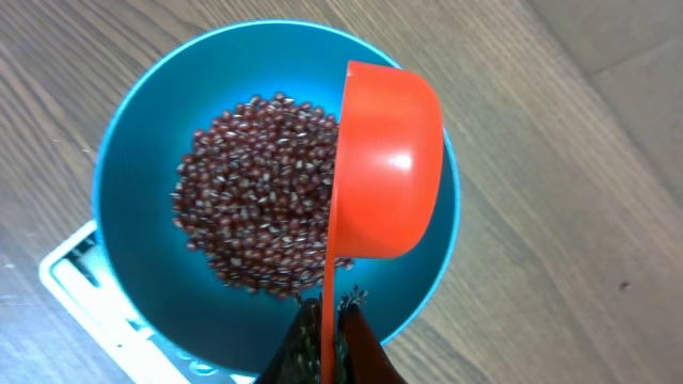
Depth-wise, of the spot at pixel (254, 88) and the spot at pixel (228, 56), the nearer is the spot at pixel (228, 56).
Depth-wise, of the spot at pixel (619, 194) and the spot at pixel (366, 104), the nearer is the spot at pixel (366, 104).
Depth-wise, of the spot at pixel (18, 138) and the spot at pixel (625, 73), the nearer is the spot at pixel (18, 138).
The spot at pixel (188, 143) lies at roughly 20.0 cm from the camera.
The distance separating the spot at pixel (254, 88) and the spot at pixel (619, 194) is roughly 33.1 cm.
